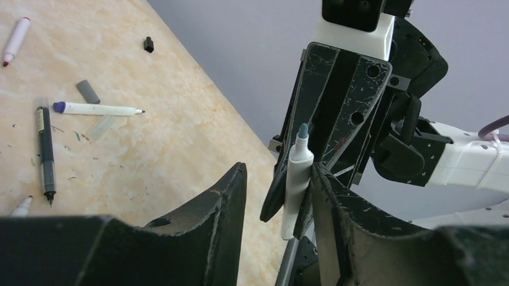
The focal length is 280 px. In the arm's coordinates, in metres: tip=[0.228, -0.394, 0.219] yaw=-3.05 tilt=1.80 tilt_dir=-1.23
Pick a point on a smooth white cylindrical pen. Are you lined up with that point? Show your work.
Smooth white cylindrical pen: pixel (300, 155)
Going straight down, the gripper lands at: (278, 168)
Error right in the image: about -0.002 m
Error up in the image: about -0.006 m (measured in the arm's xy plane; from this camera angle, the point appears above the landing spot)
Image right, in the arm's axes = (cos(yaw), sin(yaw)) = (cos(-3.05), sin(-3.05)) = (-0.996, -0.091)
Image up, in the arm's axes = (-sin(yaw), cos(yaw)) = (0.091, -0.996)
Move = error right * image right + error up * image up = -0.002 * (-0.996, -0.091) + (-0.006) * (0.091, -0.996) = (0.001, 0.006) m
New position = tip + move = (0.228, -0.394) + (0.001, 0.006) = (0.229, -0.388) m
Length of the move = sqrt(0.001^2 + 0.006^2) = 0.006 m
Lined up (within 0.02 m)? 0.006 < 0.02, so yes
